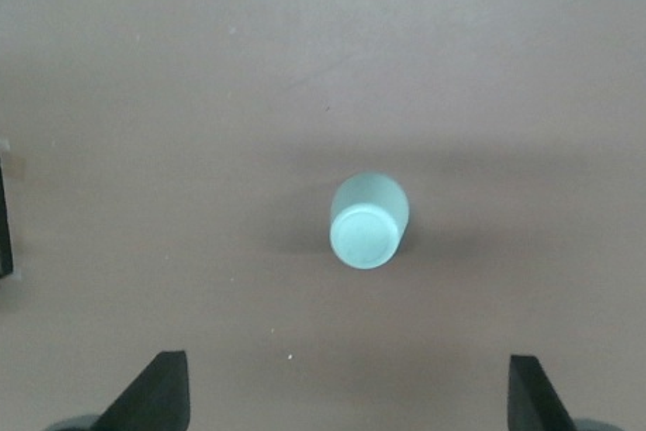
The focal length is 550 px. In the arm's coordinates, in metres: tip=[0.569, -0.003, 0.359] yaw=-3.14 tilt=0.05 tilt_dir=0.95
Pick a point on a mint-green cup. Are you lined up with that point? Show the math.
Mint-green cup: pixel (369, 206)
Spot straight below the gripper: (386, 173)
Error right in the picture: about -0.012 m
Error up in the picture: about -0.014 m
Picture right, in the arm's axes = (cos(yaw), sin(yaw)) = (cos(-3.14), sin(-3.14)) = (-1.000, -0.002)
Picture up, in the arm's axes = (-sin(yaw), cos(yaw)) = (0.002, -1.000)
Move = error right * picture right + error up * picture up = -0.012 * (-1.000, -0.002) + (-0.014) * (0.002, -1.000) = (0.012, 0.014) m
New position = tip + move = (0.569, -0.003) + (0.012, 0.014) = (0.581, 0.011) m
Length of the move = sqrt(0.012^2 + 0.014^2) = 0.018 m
Lined up (within 0.02 m)? 0.018 < 0.02, so yes
